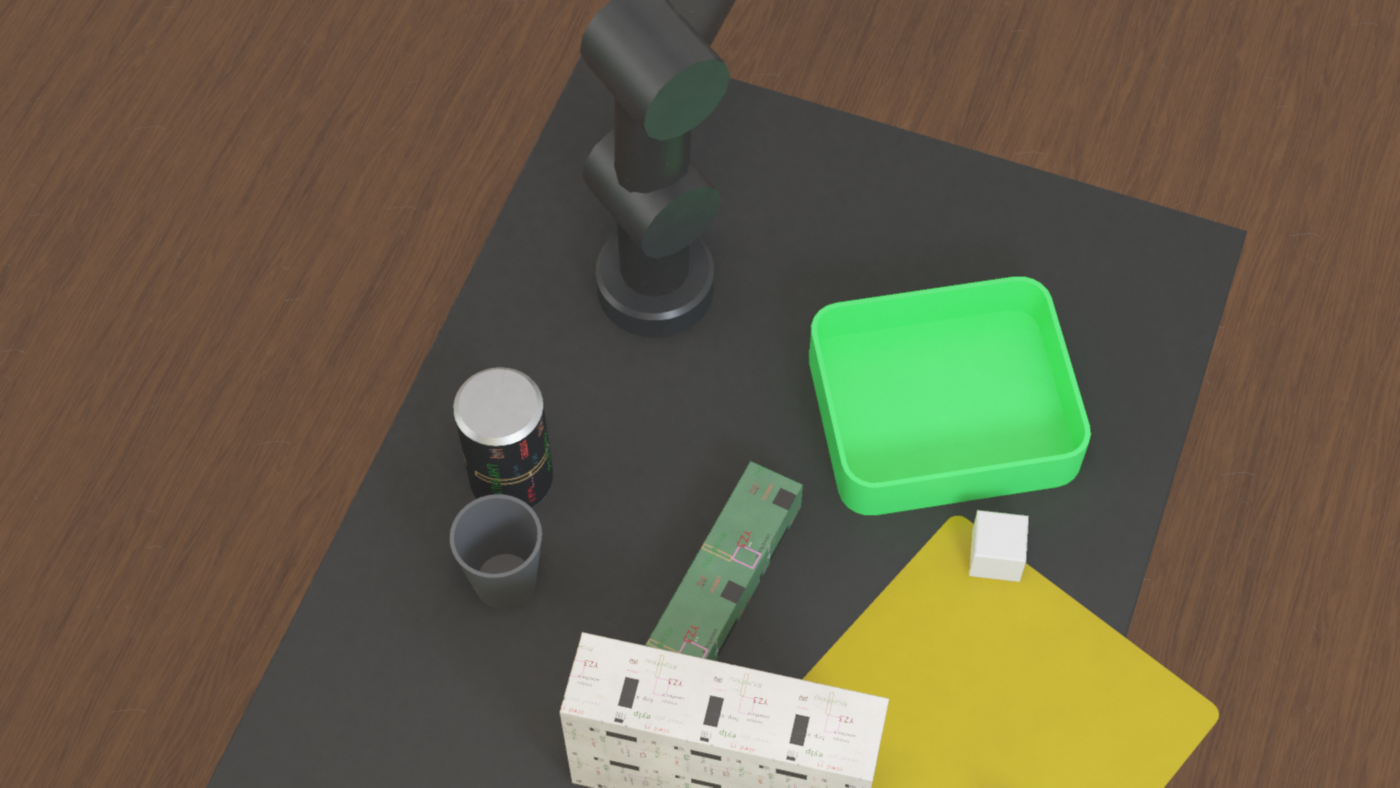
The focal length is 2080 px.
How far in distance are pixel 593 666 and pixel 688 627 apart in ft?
0.47

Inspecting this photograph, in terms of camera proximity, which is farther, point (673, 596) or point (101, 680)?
point (101, 680)

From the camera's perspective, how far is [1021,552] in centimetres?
156.4

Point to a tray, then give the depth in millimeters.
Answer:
(947, 395), 1672 millimeters

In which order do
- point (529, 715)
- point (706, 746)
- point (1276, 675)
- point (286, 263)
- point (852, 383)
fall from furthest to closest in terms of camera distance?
1. point (286, 263)
2. point (1276, 675)
3. point (852, 383)
4. point (529, 715)
5. point (706, 746)

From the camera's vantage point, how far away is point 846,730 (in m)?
1.38

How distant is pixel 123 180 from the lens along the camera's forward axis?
2.65 meters

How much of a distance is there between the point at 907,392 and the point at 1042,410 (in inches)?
4.27

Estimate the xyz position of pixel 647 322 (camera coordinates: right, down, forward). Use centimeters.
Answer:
(-4.2, -5.8, 167.9)

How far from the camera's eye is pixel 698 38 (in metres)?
1.45

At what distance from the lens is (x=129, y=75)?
2.73m

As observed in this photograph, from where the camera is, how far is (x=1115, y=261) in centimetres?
173.8

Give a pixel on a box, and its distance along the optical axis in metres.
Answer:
(710,724), 1.385 metres

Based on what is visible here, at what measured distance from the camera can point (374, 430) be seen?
247.3cm

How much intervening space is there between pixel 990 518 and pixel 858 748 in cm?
27.1

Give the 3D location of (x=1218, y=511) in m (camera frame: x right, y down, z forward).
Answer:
(0.602, 0.136, 2.415)

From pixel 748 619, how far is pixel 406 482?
11.53 inches

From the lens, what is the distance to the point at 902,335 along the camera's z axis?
1700 mm
